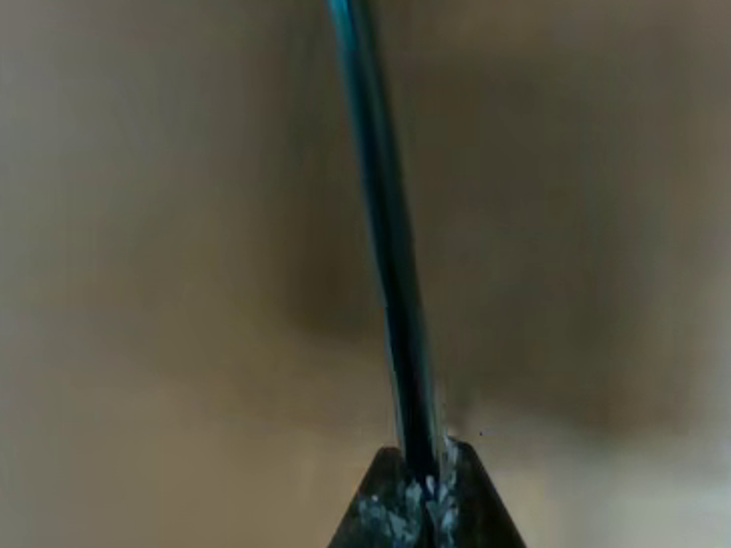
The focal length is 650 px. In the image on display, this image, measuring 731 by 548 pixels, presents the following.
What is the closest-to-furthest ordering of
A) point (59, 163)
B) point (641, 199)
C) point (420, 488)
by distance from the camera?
point (420, 488) < point (641, 199) < point (59, 163)

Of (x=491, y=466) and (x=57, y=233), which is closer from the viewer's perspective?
(x=491, y=466)

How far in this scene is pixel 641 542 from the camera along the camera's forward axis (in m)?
0.111

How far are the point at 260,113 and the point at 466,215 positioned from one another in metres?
0.047

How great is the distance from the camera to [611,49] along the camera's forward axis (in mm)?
100

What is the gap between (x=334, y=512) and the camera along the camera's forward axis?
0.459ft

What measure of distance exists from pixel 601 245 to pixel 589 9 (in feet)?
0.124

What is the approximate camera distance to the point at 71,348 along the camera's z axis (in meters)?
0.169

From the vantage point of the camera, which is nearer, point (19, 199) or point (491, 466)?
point (491, 466)

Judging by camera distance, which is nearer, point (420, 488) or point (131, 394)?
point (420, 488)

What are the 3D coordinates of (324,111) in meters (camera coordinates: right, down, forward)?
(-0.008, -0.031, 0.125)

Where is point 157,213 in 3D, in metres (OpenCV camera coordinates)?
(-0.046, -0.013, 0.149)

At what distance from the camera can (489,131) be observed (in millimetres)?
111

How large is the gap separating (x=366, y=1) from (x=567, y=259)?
5.8 cm

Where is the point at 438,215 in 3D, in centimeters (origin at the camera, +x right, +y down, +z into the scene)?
(1.4, -1.1, 11.8)

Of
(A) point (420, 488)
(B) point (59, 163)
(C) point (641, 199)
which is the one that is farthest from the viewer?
(B) point (59, 163)

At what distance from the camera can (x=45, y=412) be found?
7.02 inches

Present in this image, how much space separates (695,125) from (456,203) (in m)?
0.041

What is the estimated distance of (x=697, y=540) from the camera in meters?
0.106

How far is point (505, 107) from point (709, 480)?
7.1 cm

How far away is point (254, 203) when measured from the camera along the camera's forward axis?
0.447 feet

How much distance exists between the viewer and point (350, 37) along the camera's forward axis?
0.120 metres
